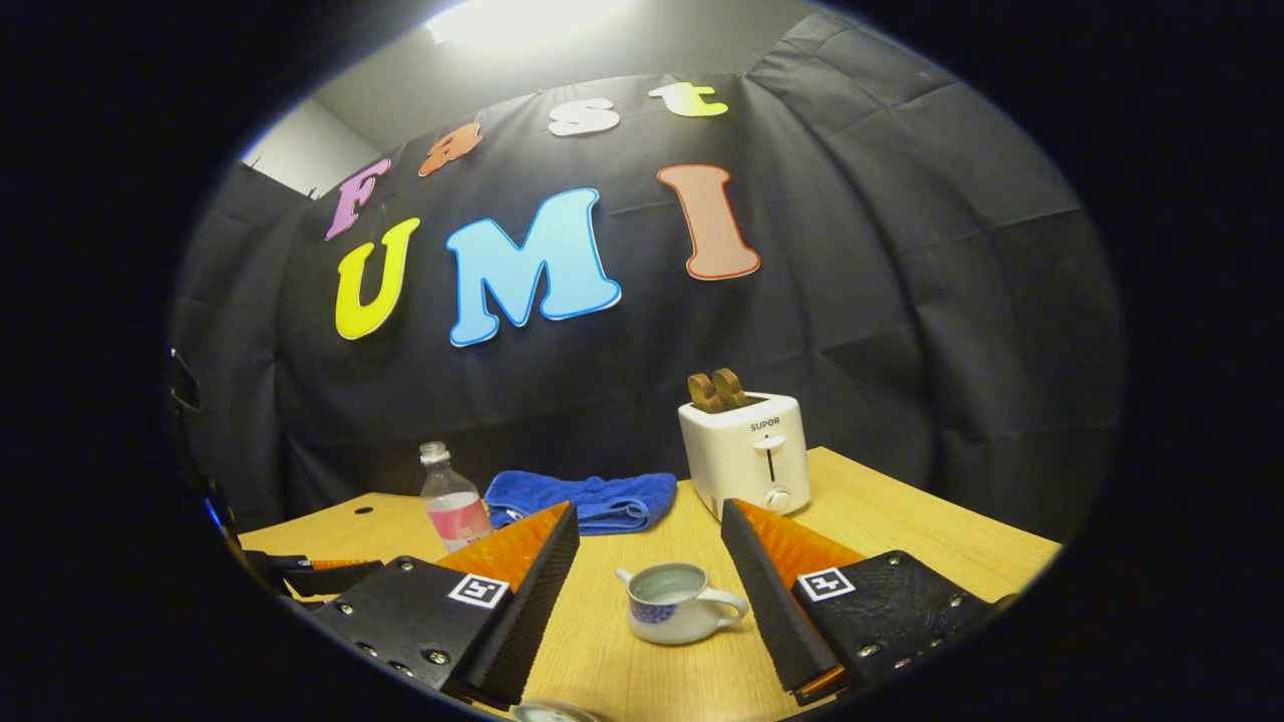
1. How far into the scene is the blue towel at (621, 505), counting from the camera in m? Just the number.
0.413
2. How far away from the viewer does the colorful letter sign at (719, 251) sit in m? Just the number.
0.596
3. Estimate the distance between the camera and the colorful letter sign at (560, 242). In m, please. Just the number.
0.561
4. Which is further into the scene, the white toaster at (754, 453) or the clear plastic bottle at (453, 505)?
white toaster
